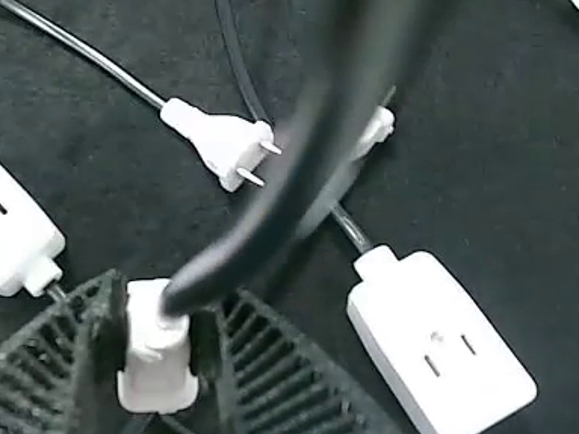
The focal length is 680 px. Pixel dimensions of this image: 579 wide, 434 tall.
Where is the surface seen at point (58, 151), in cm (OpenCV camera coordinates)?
(-8.1, -2.3, 23.2)

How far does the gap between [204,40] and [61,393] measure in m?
0.183

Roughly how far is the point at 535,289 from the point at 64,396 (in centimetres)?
16.1

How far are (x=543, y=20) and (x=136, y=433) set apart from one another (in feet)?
0.656

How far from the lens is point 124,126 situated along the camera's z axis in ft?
0.777

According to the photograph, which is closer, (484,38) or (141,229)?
(141,229)

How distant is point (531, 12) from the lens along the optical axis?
26.2 cm

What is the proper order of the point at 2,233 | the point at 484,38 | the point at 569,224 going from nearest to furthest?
the point at 2,233
the point at 569,224
the point at 484,38

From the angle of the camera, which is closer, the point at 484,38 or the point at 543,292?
the point at 543,292

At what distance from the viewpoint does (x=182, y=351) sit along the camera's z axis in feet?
0.396

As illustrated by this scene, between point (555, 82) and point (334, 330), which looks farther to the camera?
point (555, 82)

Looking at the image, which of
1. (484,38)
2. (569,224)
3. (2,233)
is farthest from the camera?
(484,38)

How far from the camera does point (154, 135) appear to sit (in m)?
0.236

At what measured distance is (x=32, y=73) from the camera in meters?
0.246

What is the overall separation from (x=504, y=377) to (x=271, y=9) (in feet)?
0.505

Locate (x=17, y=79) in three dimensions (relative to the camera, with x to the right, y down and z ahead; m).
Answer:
(-0.101, -0.051, 0.245)

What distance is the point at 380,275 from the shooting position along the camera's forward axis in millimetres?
200

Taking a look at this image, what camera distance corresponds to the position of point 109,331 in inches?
4.48

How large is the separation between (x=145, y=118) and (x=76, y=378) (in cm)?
15.4

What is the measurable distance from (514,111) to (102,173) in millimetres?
142

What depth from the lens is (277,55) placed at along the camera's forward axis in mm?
252

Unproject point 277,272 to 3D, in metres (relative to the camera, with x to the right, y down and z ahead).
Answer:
(-0.004, 0.018, 0.217)

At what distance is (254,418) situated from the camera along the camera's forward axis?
9.5 centimetres
